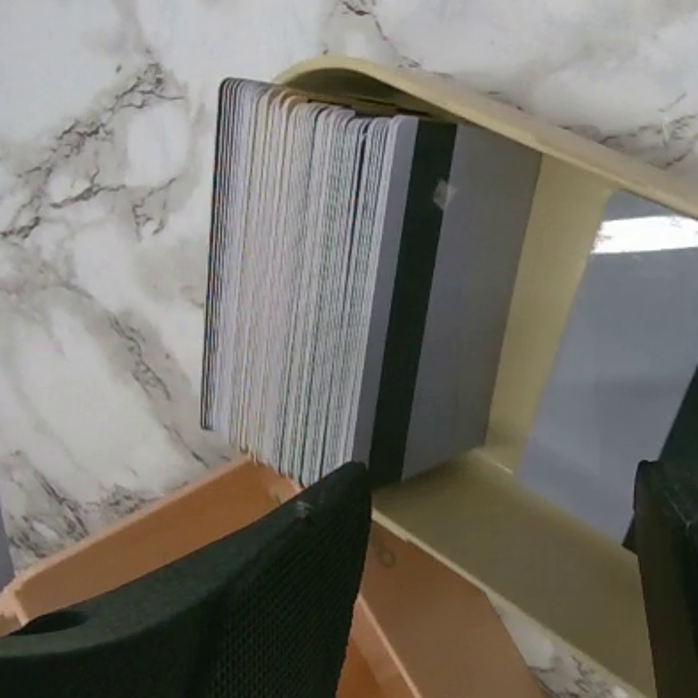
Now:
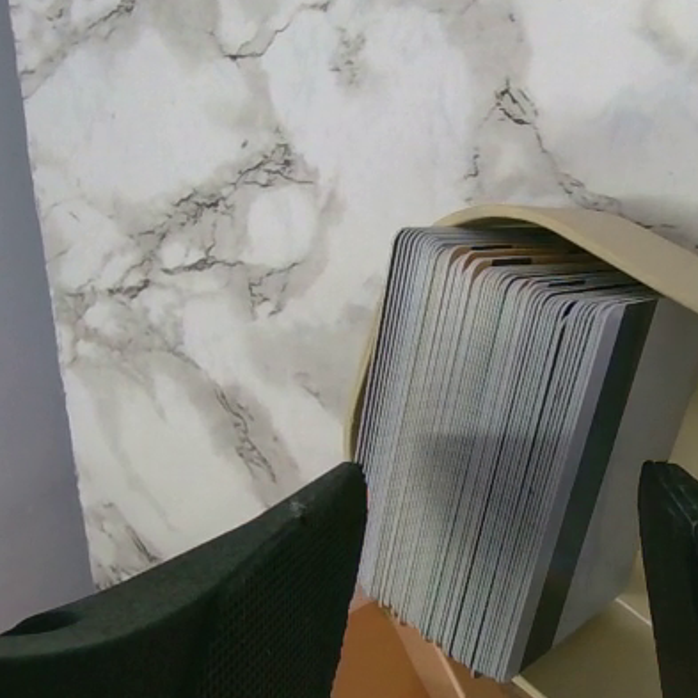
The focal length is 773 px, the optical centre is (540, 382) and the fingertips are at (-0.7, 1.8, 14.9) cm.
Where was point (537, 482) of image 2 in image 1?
[355, 292]
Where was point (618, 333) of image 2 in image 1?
[416, 140]
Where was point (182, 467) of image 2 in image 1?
[83, 402]
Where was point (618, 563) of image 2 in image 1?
[466, 404]
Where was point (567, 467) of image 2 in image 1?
[381, 274]
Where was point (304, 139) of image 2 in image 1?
[172, 56]
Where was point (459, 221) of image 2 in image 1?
[286, 79]
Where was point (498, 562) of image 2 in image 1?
[331, 375]
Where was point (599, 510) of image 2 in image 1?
[430, 331]
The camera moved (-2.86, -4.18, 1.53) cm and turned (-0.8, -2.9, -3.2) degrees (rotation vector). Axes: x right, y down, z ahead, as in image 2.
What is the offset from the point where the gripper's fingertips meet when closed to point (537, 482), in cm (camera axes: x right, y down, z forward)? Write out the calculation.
Same point in image 1: (355, 292)
Lens distortion: small
With the camera's turn undone = (355, 292) rotated by (0.8, 2.9, 3.2) degrees = (401, 273)
Disparity in y = 273 - 482 = -209 px
Pixels from centre = 273 - 382 = -109 px
Depth = (focal length * move down - pixels from centre * move ahead) / disparity = (773 * (-4.18) - (-109) * 1.53) / (-209) = (-3231.14 - (-166.77)) / (-209) = -3064.37 / (-209) = 14.7 cm
Right of the camera = (x - centre x) * depth / focal length = (537 - 540) * 14.7 / 773 = -0.1 cm
Down from the camera = (y - centre y) * depth / focal length = (482 - 382) * 14.7 / 773 = 1.9 cm
From the fingertips = (right, down, depth) - fingertips = (-0.1, 1.9, 14.7) - (-0.7, 1.8, 14.9) = (0.6, 0.1, -0.2) cm
Is that point where the fingertips would close? yes
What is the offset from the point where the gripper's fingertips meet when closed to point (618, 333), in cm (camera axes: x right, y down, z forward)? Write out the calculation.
Same point in image 1: (416, 140)
Lens distortion: small
With the camera's turn undone = (416, 140) rotated by (0.8, 2.9, 3.2) degrees = (469, 124)
Disparity in y = 124 - 333 = -209 px
Pixels from centre = 124 - 382 = -258 px
Depth = (focal length * move down - pixels from centre * move ahead) / disparity = (773 * (-4.18) - (-258) * 1.53) / (-209) = (-3231.14 - (-394.74)) / (-209) = -2836.4 / (-209) = 13.6 cm
Right of the camera = (x - centre x) * depth / focal length = (618 - 540) * 13.6 / 773 = 1.4 cm
Down from the camera = (y - centre y) * depth / focal length = (333 - 382) * 13.6 / 773 = -0.9 cm
From the fingertips = (right, down, depth) - fingertips = (1.4, -0.9, 13.6) - (-0.7, 1.8, 14.9) = (2.1, -2.7, -1.3) cm
Is that point where the fingertips would close? no
